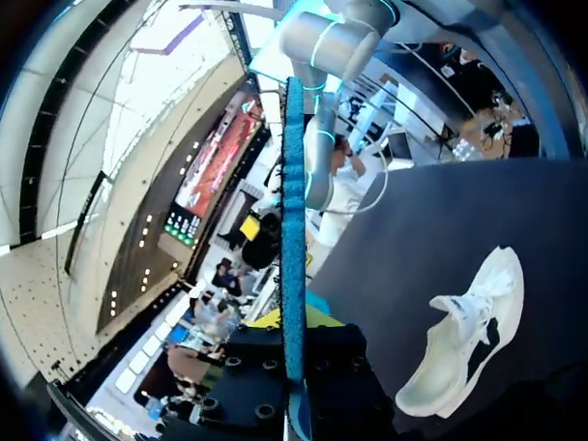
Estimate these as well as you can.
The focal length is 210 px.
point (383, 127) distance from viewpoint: 9.5 feet
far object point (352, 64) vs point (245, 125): point (245, 125)
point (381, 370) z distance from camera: 1.1 feet
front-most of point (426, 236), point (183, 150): point (426, 236)
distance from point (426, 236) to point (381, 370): 1.2 feet
